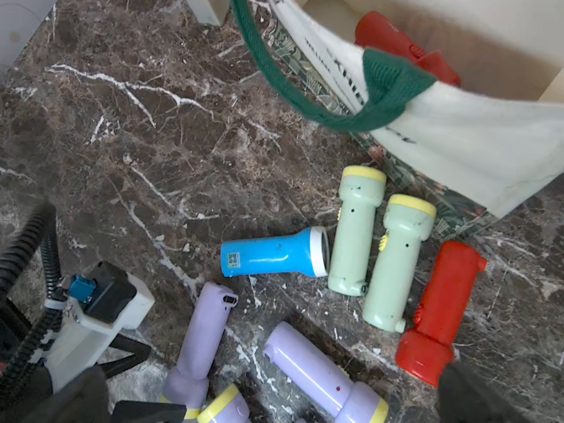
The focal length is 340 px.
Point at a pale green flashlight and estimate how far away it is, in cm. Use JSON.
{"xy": [410, 212], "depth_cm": 32.4}
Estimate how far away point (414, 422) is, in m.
0.32
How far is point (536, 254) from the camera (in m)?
0.33
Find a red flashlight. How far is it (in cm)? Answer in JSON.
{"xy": [423, 355], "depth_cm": 29.6}
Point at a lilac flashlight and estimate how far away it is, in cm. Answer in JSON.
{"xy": [349, 400], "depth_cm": 30.2}
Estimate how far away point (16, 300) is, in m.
0.45
